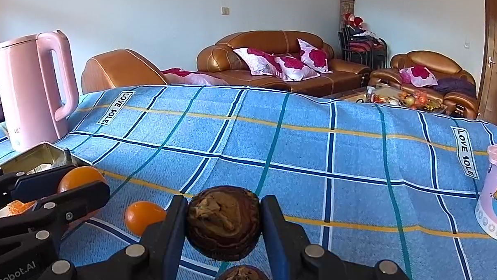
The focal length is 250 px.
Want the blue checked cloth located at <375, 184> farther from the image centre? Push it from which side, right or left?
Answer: left
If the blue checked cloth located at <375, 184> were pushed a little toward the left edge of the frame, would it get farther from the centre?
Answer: no
